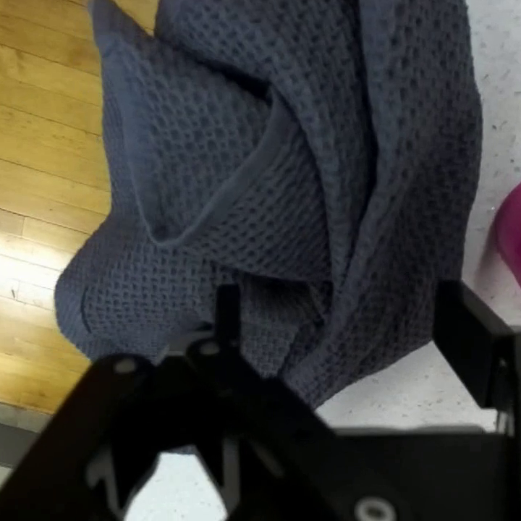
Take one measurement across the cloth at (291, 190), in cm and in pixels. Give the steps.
True span ~ 14.4 cm
Edge pixels: (109, 168), (467, 213)
Span in the image = sqrt((467 - 109)**2 + (213 - 168)**2) = 361 px
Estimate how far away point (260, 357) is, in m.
0.248
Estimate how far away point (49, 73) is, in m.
1.034
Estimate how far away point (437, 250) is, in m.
0.198
